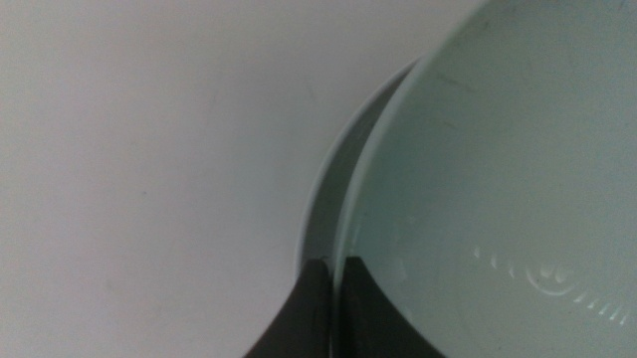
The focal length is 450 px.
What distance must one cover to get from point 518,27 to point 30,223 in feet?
0.558

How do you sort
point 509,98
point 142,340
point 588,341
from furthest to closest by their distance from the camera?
point 142,340
point 588,341
point 509,98

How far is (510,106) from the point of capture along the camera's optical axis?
0.127m

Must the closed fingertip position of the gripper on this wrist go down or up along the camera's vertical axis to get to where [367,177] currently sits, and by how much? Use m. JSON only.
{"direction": "up", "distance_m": 0.030}

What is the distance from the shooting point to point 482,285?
0.447 feet

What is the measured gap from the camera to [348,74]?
7.03 inches

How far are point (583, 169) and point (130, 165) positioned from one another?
15.0 cm

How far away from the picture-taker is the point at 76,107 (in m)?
0.159

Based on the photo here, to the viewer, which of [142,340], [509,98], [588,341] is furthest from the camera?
[142,340]

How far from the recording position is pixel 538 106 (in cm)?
12.8

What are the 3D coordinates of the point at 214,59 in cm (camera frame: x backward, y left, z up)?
(-16.7, 4.0, 4.5)

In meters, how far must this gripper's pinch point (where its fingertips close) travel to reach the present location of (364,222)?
0.021

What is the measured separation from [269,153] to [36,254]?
9.0 cm

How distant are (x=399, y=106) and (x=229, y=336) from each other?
0.110 metres

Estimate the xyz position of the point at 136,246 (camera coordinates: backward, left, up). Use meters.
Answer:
(-0.168, 0.069, -0.024)

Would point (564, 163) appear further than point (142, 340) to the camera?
No

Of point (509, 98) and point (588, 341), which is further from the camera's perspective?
point (588, 341)

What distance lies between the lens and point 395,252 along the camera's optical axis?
0.130 meters

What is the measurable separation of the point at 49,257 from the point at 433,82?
0.144m

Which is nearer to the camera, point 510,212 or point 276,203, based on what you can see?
point 510,212

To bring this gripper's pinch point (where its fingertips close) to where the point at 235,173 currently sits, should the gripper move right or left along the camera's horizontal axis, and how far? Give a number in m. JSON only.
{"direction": "left", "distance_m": 0.037}

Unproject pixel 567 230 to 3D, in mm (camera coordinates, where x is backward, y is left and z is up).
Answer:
(-137, -74, -15)

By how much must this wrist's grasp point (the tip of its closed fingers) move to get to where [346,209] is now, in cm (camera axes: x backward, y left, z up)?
(-2.2, -0.4, 2.0)

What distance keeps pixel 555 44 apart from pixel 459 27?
0.044 m

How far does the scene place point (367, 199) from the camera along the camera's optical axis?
127 millimetres

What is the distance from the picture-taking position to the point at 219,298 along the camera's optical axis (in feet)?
0.576

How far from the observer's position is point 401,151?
125mm
